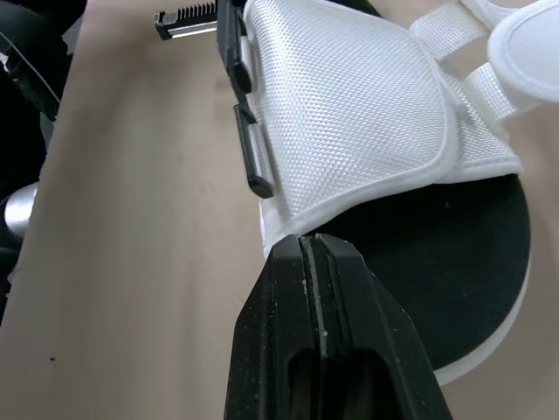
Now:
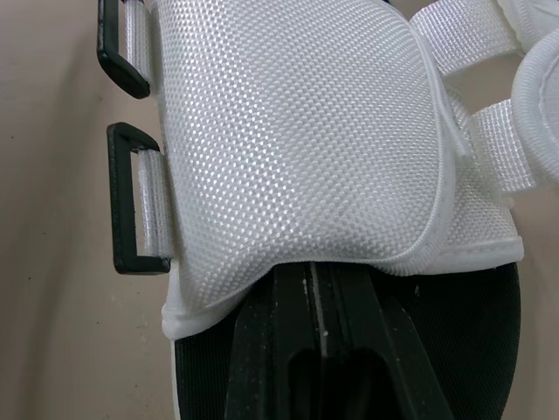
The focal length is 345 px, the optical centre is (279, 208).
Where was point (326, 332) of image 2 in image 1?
on the gripper
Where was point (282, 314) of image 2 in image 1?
on the gripper
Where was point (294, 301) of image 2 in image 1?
on the gripper
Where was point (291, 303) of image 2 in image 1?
on the gripper
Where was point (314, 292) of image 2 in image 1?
on the gripper
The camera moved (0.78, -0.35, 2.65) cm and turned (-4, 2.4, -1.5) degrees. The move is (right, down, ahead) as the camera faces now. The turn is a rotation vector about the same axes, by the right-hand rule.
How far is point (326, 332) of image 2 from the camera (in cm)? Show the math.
Match in image 1: it moves with the camera, so can't triangulate
Depth: about 5.7 cm
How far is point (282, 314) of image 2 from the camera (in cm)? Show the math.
Match in image 1: it moves with the camera, so can't triangulate
Depth: about 5.8 cm
